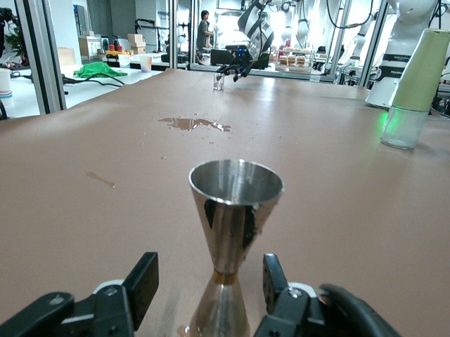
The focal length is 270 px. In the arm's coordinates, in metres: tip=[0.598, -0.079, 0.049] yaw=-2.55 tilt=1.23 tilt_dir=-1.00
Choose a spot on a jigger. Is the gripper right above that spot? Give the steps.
Jigger: pixel (236, 193)
Spot straight below the gripper: (210, 274)
Error right in the image: about 0.013 m
Error up in the image: about 0.001 m
Image right, in the arm's axes = (cos(yaw), sin(yaw)) = (cos(-2.55), sin(-2.55)) = (-0.830, -0.558)
Image up, in the arm's axes = (-sin(yaw), cos(yaw)) = (0.558, -0.830)
Move = error right * image right + error up * image up = 0.013 * (-0.830, -0.558) + 0.001 * (0.558, -0.830) = (-0.010, -0.008) m
Goal = tip + move = (0.598, -0.079) + (-0.010, -0.008) = (0.588, -0.087) m
Distance to move = sqrt((-0.010)^2 + (-0.008)^2) = 0.013 m
Lined up (within 0.02 m)? 0.013 < 0.02, so yes
